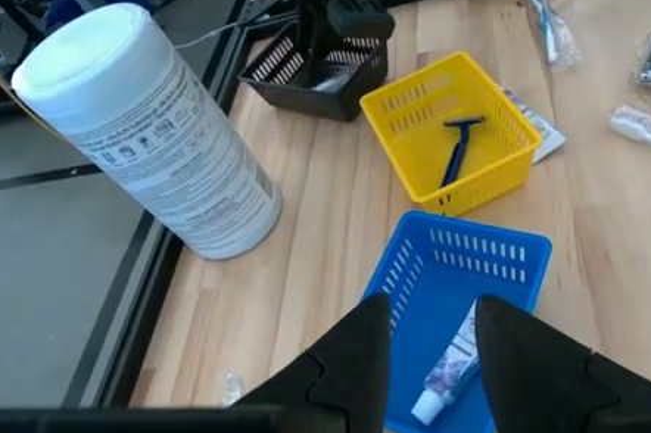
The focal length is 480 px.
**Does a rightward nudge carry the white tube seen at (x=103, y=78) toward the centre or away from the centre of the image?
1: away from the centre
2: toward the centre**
2

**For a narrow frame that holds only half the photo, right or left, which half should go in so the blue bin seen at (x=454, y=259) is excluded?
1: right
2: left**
2

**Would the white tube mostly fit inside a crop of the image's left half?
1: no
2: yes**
2

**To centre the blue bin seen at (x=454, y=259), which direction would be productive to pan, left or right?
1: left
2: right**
2

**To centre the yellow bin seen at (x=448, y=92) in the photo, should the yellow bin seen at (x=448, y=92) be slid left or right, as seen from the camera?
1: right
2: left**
2

